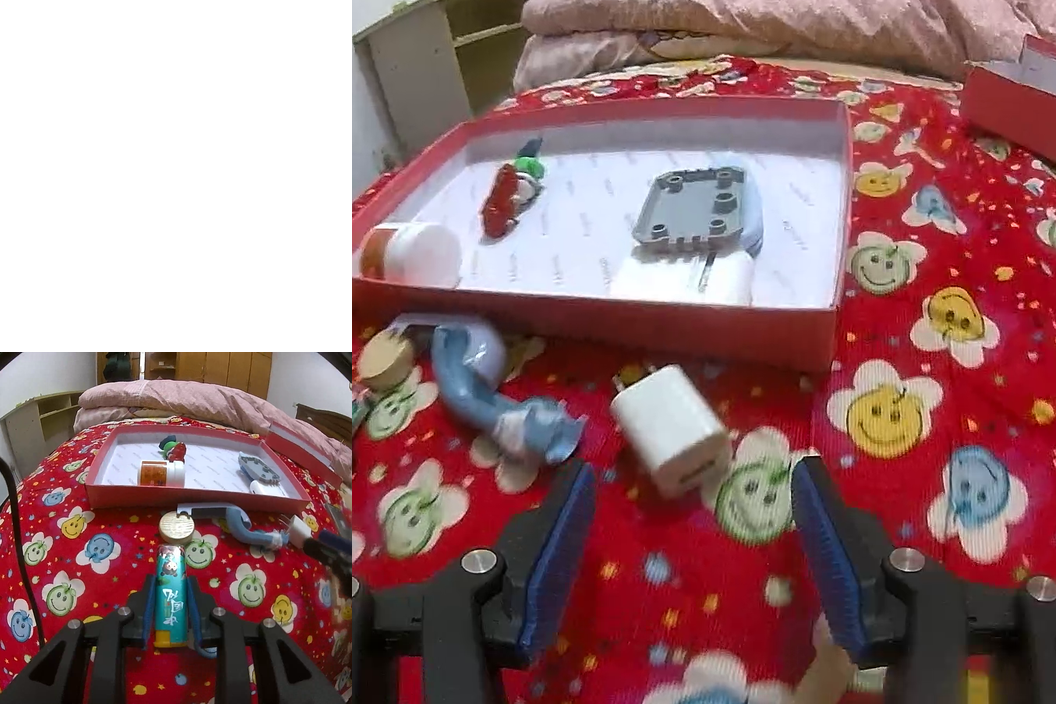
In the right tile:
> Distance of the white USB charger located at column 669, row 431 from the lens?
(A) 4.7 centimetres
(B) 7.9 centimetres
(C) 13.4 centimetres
(C)
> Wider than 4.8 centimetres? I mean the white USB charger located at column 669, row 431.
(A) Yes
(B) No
(B)
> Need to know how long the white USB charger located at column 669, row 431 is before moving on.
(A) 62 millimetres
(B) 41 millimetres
(B)
